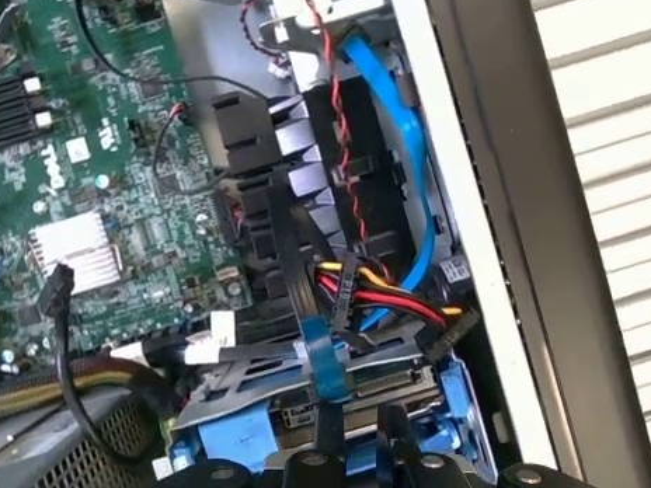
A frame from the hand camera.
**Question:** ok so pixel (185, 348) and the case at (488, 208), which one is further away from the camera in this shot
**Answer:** Pixel (185, 348).

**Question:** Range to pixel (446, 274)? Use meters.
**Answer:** About 0.222 meters.

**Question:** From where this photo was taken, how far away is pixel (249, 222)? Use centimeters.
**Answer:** About 26.8 centimeters.

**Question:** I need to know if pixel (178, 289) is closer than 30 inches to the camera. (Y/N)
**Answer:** Y.

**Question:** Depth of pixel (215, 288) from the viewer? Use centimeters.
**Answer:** About 34.1 centimeters.

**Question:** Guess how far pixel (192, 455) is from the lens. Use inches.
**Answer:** About 8.1 inches.

